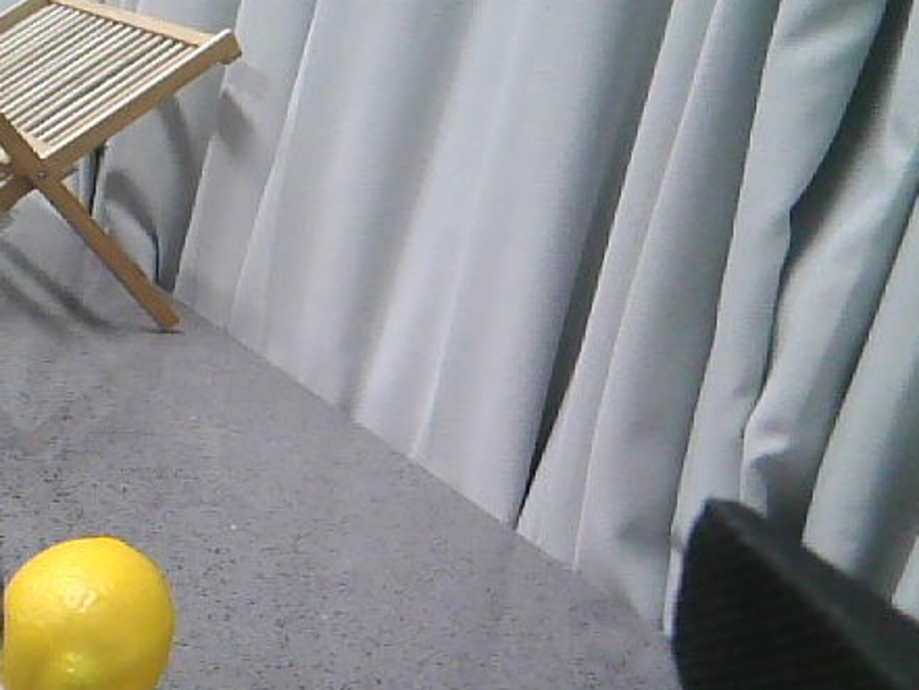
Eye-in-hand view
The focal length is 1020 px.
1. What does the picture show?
A yellow lemon and part of a slatted wooden stand sit on a speckled grey surface in front of pale curtains, with a dark gripper finger at the lower right.
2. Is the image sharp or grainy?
Slightly soft and grainy
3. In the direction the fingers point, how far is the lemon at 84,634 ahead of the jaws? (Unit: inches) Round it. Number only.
7
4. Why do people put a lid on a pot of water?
A lid traps heat so the water boils faster.
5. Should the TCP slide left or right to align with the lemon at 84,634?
left
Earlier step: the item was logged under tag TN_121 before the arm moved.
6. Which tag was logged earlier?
TN_121
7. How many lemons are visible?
One
